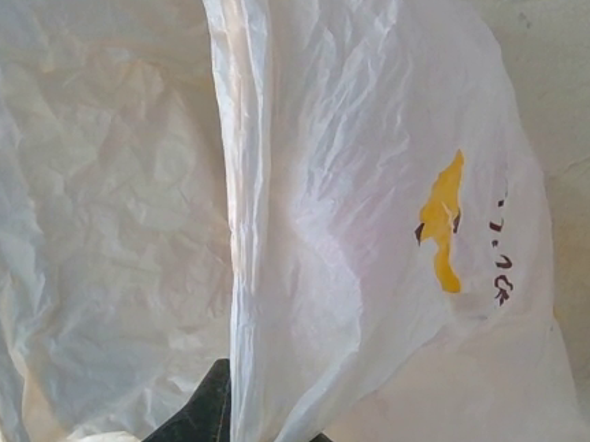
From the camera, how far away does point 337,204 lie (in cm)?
10.8

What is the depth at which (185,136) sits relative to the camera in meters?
0.343

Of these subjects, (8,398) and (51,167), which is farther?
(51,167)

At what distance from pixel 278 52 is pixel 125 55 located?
0.770ft

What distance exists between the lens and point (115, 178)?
317 millimetres

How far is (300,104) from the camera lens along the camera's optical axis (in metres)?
0.112

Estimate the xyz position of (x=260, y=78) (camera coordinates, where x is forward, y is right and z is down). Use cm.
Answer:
(10.9, -0.6, -2.5)

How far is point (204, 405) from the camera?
0.108 m

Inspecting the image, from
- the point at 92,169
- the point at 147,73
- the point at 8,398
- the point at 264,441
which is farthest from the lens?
the point at 147,73

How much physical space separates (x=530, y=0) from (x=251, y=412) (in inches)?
11.71

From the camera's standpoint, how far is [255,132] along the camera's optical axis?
0.349 feet

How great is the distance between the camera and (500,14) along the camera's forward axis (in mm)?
330

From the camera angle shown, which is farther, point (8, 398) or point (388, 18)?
point (8, 398)

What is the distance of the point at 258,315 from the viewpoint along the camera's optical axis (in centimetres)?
9.7

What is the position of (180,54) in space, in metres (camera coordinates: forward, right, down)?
(0.336, -0.065, -0.092)

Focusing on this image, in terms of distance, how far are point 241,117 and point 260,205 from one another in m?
0.017

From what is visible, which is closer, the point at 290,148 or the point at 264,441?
the point at 264,441

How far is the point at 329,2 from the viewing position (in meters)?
0.116

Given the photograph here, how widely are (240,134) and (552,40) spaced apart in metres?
0.258

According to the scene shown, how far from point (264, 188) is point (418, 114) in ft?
0.122

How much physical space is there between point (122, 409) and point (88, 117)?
0.152 meters

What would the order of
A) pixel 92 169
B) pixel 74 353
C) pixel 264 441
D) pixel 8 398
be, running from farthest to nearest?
pixel 92 169 > pixel 74 353 > pixel 8 398 > pixel 264 441

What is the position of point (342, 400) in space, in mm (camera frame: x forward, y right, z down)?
(98, 8, 30)
